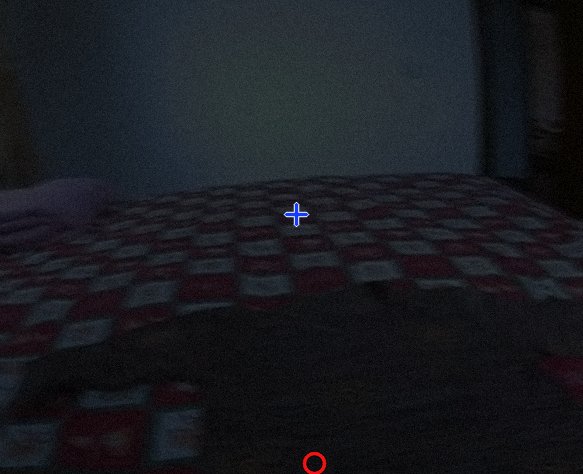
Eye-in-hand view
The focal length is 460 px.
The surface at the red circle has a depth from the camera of 35.7 cm.
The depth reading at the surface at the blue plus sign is 115.0 cm.
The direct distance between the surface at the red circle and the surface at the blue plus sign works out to 83.1 cm.
